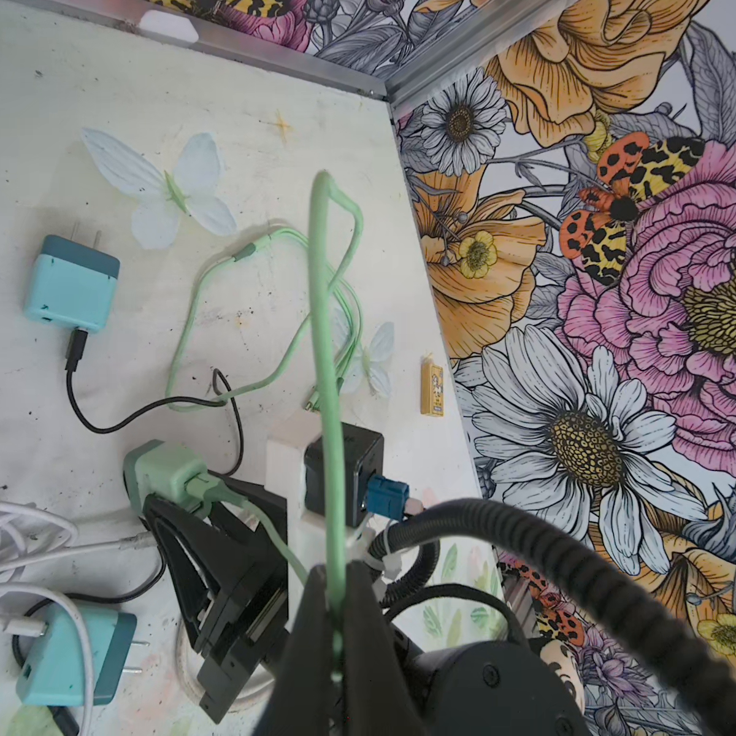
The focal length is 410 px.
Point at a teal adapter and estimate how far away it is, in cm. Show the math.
Location: (73, 284)
Opposite edges: (63, 325), (82, 245)
Size in the image = √((82 - 63)² + (325 - 245)²) = 82 px
True size ≈ 4.6 cm
Depth = focal length × true size / size in the image = 410 × 4.6 / 82 = 23.0 cm
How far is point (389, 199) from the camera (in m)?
0.525
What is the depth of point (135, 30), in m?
0.326
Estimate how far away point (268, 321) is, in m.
0.370
